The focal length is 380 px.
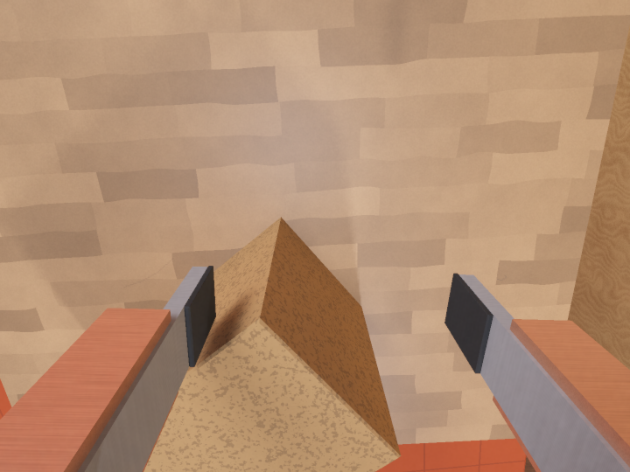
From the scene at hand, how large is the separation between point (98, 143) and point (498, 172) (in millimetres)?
201

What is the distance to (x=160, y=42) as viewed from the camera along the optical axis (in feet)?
0.570

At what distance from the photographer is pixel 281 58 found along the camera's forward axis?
0.581 ft

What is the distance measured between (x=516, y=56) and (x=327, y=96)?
90 mm

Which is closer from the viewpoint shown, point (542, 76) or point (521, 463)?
point (542, 76)

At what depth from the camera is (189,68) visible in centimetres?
17.8

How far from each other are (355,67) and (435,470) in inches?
10.57

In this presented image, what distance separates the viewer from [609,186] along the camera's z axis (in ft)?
1.943

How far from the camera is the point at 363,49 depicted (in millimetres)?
176

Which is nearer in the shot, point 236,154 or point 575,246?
point 236,154

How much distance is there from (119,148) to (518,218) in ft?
0.688

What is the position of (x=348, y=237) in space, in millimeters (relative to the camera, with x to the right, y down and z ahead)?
(18, 1, 208)

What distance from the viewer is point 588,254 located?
65.5 cm

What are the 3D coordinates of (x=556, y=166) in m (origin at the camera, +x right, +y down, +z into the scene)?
(0.124, -0.036, 0.197)

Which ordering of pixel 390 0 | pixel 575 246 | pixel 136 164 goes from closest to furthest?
1. pixel 390 0
2. pixel 136 164
3. pixel 575 246

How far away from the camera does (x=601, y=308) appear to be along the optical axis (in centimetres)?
63.7

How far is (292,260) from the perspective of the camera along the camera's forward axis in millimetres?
170
